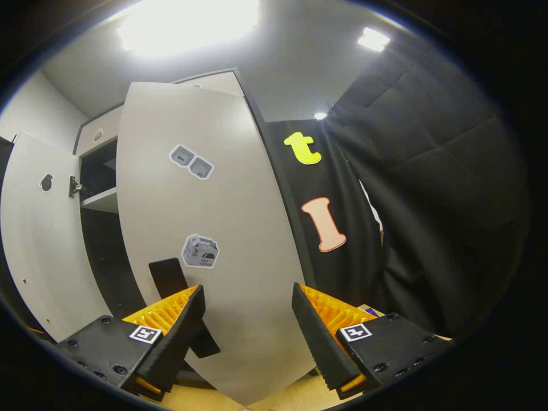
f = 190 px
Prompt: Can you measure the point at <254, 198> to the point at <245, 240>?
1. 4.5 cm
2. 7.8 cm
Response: 2. 7.8 cm

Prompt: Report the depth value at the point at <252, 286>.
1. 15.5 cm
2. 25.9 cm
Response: 2. 25.9 cm

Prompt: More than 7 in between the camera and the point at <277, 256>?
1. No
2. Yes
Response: 2. Yes

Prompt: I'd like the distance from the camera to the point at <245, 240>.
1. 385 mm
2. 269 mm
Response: 2. 269 mm

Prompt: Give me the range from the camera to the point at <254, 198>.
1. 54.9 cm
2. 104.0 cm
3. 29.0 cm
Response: 3. 29.0 cm

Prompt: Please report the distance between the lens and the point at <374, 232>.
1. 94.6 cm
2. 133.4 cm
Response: 1. 94.6 cm

